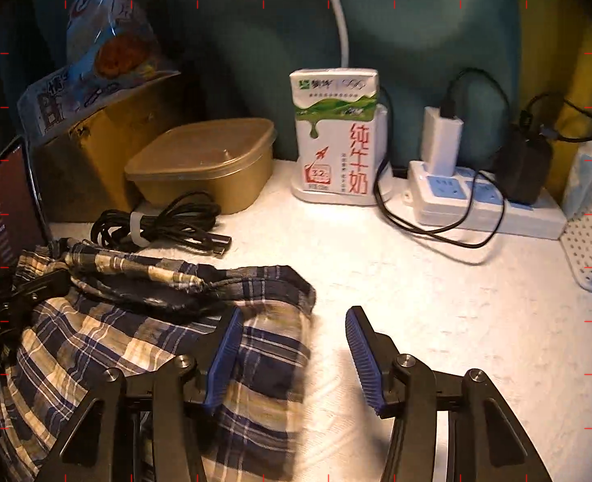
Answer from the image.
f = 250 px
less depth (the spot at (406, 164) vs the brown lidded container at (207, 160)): brown lidded container at (207, 160)
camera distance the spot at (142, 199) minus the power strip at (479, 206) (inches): 4
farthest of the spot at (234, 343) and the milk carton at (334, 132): milk carton at (334, 132)
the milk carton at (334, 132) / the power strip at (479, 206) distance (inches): 5
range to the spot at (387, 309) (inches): 6
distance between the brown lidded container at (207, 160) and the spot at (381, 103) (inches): 7
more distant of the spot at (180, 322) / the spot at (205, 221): spot at (205, 221)
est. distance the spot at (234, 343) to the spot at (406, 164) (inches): 10
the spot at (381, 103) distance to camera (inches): 8
